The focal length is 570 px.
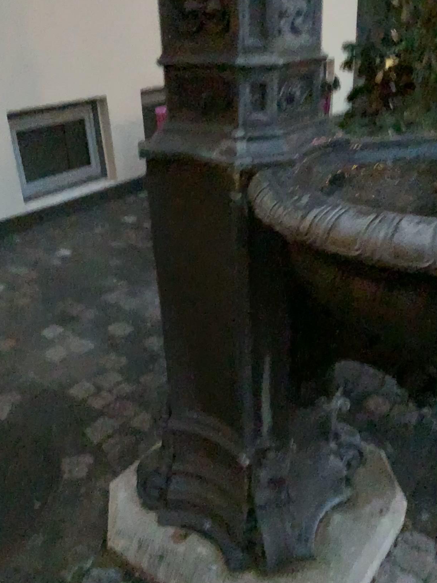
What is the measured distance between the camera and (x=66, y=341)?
7.67 ft

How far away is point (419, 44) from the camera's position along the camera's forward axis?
2.60m

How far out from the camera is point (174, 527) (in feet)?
4.65

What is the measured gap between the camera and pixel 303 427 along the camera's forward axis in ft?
4.54

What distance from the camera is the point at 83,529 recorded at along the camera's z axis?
5.03 feet

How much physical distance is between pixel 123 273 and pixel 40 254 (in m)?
0.53

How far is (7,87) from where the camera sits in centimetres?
324

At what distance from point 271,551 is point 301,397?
358mm

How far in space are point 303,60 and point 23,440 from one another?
1.45 meters

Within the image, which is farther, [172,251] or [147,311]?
[147,311]

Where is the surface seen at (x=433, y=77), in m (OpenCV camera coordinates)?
(0.95, -0.95, 2.53)

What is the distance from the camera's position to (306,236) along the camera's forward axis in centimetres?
80

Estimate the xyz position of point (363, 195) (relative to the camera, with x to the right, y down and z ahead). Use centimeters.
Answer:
(29, -19, 113)

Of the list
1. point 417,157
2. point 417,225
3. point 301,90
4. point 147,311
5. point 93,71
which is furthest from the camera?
point 93,71

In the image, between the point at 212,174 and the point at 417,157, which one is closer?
the point at 212,174

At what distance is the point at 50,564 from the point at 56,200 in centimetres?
268

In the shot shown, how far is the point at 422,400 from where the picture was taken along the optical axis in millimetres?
1101

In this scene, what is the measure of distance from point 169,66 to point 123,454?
1181 millimetres

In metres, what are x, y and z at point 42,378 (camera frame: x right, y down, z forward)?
(-0.66, 0.33, 2.14)

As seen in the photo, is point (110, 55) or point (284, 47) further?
point (110, 55)

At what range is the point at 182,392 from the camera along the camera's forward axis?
52.0 inches

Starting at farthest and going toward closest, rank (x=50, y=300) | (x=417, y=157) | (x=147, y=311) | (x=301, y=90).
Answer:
(x=50, y=300) > (x=147, y=311) > (x=417, y=157) > (x=301, y=90)

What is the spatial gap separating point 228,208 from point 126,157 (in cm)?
328
